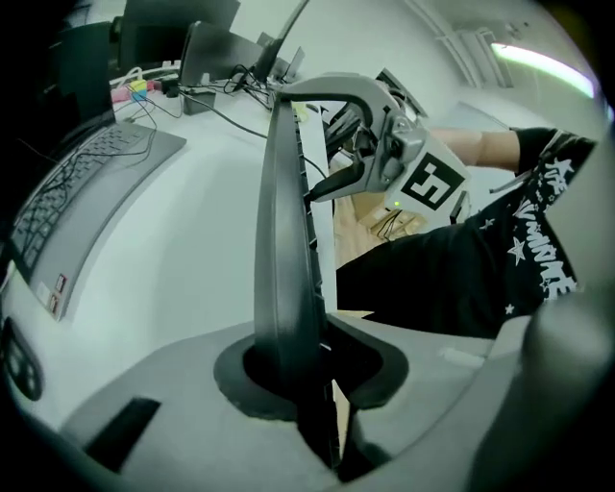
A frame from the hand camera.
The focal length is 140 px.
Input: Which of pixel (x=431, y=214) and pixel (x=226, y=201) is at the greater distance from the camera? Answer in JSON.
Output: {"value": "pixel (x=226, y=201)"}
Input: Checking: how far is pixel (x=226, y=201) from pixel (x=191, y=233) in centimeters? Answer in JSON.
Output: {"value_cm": 6.8}
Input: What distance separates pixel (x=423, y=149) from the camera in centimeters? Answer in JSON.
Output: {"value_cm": 9.5}
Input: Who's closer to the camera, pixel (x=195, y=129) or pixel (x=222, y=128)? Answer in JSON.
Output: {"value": "pixel (x=195, y=129)"}
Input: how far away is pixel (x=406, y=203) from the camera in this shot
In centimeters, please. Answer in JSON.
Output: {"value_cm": 14.2}
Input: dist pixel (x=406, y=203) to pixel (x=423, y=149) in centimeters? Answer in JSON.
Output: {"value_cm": 6.1}
